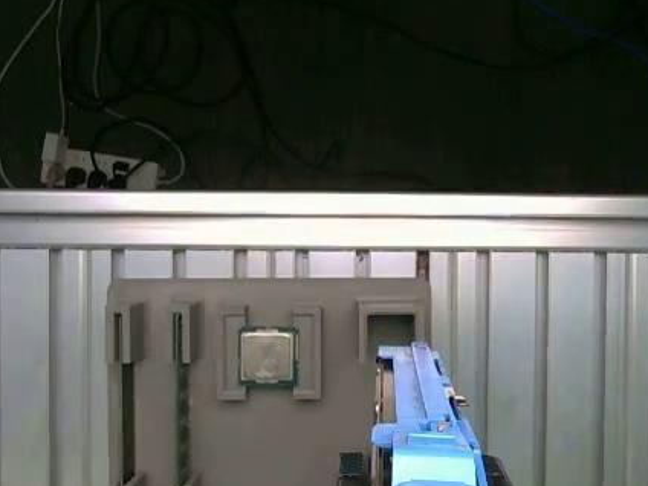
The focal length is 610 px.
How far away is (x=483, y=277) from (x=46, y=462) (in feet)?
1.01

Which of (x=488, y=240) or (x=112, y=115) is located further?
(x=112, y=115)

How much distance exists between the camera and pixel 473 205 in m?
0.39

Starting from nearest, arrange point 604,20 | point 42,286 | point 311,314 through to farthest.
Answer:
point 311,314
point 42,286
point 604,20

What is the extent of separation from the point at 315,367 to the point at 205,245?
106mm

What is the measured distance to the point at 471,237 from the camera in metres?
0.39

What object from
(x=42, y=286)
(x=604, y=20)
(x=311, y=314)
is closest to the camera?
(x=311, y=314)

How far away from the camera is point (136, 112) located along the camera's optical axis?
1252mm

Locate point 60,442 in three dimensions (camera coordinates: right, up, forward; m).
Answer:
(-0.169, -0.129, 0.407)

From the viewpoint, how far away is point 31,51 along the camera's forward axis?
1268 millimetres

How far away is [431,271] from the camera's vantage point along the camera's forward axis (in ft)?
1.29

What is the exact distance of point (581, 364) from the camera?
1.264 feet

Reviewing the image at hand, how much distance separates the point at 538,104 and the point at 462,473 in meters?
1.19

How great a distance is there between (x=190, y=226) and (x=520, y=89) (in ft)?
3.20

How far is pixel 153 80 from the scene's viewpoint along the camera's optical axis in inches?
49.11

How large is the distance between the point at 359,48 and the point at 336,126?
16.3 cm

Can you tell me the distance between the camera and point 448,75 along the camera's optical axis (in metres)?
1.20

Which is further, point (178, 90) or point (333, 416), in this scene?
point (178, 90)

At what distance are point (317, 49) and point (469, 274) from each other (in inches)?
36.61

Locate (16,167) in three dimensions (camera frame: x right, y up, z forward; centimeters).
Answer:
(-61.3, 15.2, 127.4)

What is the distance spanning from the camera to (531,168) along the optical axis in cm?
119.6

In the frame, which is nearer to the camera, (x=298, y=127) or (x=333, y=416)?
(x=333, y=416)

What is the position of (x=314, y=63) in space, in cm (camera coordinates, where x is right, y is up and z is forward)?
(-1.8, 36.0, 122.0)
